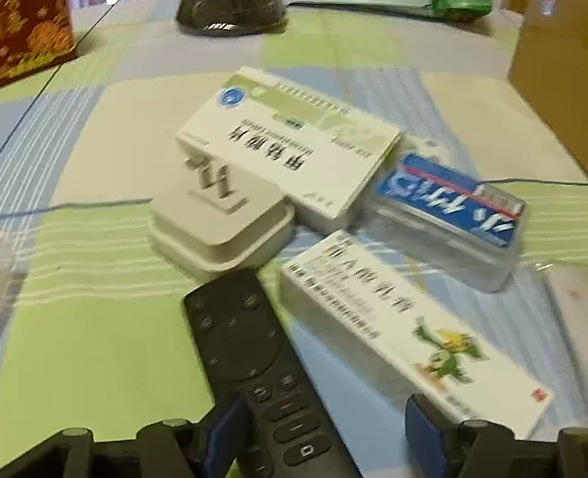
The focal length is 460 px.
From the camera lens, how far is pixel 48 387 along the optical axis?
18.0 centimetres

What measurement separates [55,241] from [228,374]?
147 millimetres

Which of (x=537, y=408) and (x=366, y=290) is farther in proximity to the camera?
(x=366, y=290)

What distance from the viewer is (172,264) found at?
0.766ft

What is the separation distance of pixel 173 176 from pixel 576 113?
1.026 ft

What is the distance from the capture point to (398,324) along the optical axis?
0.179 metres

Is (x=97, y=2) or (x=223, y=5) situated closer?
(x=223, y=5)

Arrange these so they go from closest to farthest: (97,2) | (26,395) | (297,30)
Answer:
(26,395)
(297,30)
(97,2)

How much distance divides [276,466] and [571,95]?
1.173 ft

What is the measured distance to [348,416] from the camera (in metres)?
0.176

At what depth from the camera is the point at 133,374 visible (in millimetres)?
187

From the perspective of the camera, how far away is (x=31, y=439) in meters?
0.161

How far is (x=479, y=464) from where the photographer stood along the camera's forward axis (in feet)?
0.246

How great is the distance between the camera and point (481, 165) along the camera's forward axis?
0.307 meters

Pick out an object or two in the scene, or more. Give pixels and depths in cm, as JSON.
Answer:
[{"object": "black remote", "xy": [271, 390], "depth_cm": 15.7}, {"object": "checked tablecloth", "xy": [104, 342], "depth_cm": 19.8}]

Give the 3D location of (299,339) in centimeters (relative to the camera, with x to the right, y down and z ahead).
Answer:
(0.2, 4.5, 20.3)

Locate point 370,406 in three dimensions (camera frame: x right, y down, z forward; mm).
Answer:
(31, 69, 180)

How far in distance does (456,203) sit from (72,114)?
30.5 centimetres
